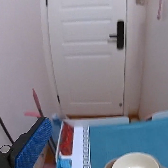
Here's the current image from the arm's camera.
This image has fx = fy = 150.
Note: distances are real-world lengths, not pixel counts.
What is the direct line distance between the spot at (116, 143) and the spot at (128, 84)? A rough figure will do. Spell it out.
=> four feet
From where the camera is, is the spot at (150, 52) the more distant one compared to the spot at (106, 50)?
=> nope
Please tell me the depth of the spot at (129, 57) as seen from the camera. A rough figure will do. Spell it out.
=> five feet
Estimate how far from the lens the spot at (91, 22) is. A rough figure will do. Spell it out.
=> four feet
